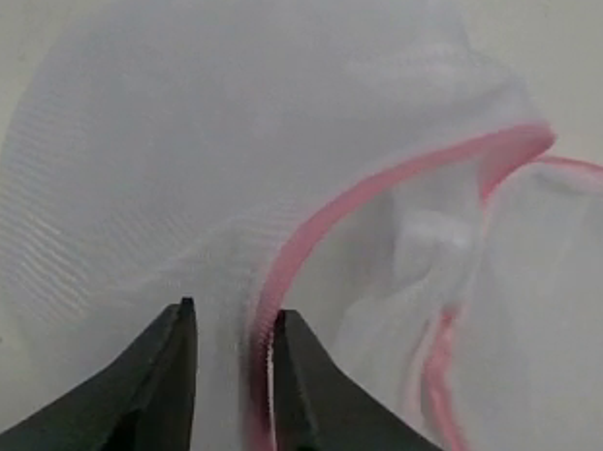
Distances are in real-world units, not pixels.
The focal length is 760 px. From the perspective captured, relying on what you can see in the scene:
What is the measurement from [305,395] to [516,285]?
26.9 centimetres

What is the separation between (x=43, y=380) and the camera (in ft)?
0.839

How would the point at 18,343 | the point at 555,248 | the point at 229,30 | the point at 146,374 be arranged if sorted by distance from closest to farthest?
1. the point at 146,374
2. the point at 18,343
3. the point at 229,30
4. the point at 555,248

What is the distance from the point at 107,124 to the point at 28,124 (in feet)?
0.092

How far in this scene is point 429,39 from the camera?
0.341 meters

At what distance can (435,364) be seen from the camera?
326 millimetres

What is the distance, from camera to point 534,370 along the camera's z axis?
0.355 meters

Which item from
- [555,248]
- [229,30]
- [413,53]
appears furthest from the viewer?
[555,248]

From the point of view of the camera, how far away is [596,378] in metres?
0.373

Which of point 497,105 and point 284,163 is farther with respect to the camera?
point 497,105

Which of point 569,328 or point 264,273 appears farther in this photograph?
point 569,328

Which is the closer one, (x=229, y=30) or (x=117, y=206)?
(x=117, y=206)

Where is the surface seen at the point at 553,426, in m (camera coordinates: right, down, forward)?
(0.117, 0.094, 0.358)

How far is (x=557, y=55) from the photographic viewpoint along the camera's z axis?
14.84 inches

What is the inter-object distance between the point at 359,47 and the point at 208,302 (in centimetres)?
12.8

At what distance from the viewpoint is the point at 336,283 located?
1.007ft

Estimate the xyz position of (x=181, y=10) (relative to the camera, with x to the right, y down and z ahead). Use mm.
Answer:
(-46, -82, 288)

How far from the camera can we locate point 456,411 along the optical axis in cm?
33.3

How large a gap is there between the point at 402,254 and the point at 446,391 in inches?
2.52

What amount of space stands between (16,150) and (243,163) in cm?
8.4

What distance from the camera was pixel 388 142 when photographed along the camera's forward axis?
323mm

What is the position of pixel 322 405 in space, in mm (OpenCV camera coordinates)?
(3, 24, 103)
